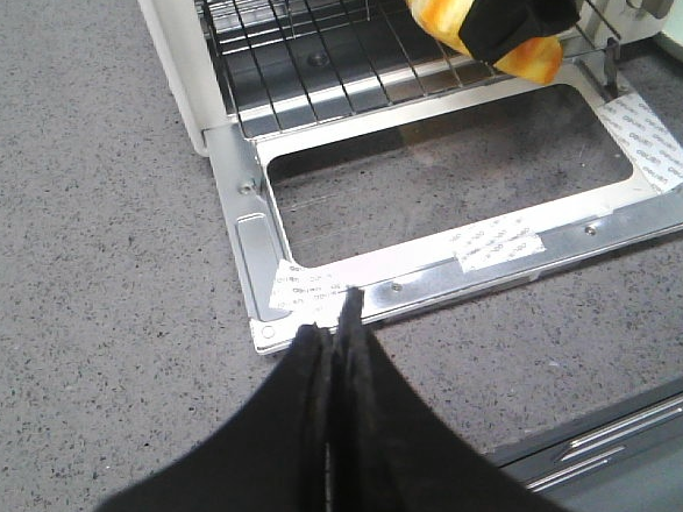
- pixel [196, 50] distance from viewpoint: 12.7 in.
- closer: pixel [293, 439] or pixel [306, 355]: Pixel [293, 439].
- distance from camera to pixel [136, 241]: 15.1 in.
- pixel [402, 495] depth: 2.4 in.
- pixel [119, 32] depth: 19.8 in.
